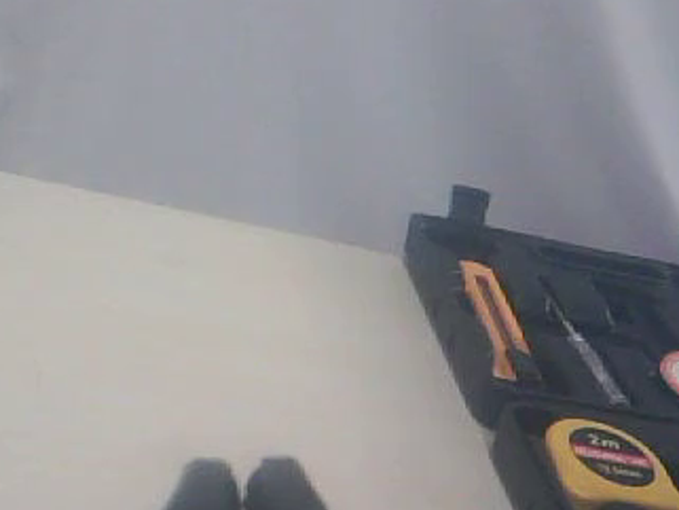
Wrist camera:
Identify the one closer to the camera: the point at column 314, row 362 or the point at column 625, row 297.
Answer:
The point at column 314, row 362.
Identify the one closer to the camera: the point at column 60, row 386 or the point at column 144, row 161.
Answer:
The point at column 60, row 386.
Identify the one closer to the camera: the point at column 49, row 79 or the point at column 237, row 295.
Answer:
The point at column 237, row 295.
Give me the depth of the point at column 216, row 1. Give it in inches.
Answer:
26 inches.
